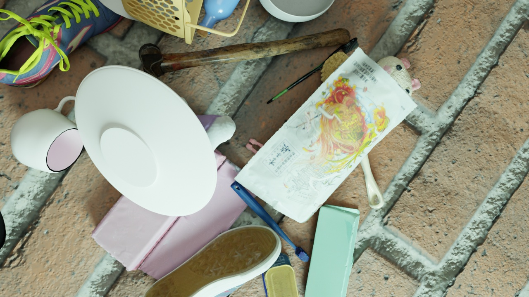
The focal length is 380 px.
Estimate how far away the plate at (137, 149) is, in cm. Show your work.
Edge pixels: (88, 73), (201, 209)
Actual size parallel to the image plane ≈ 23.3 cm
Size in pixels = √((201 - 88)² + (209 - 73)²) = 177 px
Distance from the camera = focal length · actual size / size in pixels = 380 · 23.3 / 177 = 50.0 cm
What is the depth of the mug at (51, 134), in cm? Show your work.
Edge pixels: (63, 98), (62, 170)
Actual size parallel to the image plane ≈ 10.8 cm
Size in pixels = √((63 - 62)² + (170 - 98)²) = 72 px
Distance from the camera = focal length · actual size / size in pixels = 380 · 10.8 / 72 = 57.0 cm
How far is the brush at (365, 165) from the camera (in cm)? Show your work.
Edge pixels: (331, 55), (369, 206)
Actual size parallel to the image plane ≈ 25.8 cm
Size in pixels = √((369 - 331)² + (206 - 55)²) = 156 px
Distance from the camera = focal length · actual size / size in pixels = 380 · 25.8 / 156 = 62.8 cm
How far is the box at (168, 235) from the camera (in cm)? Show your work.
Edge pixels: (114, 258), (237, 166)
Actual size parallel to the image plane ≈ 24.4 cm
Size in pixels = √((237 - 114)² + (258 - 166)²) = 154 px
Distance from the camera = focal length · actual size / size in pixels = 380 · 24.4 / 154 = 60.2 cm
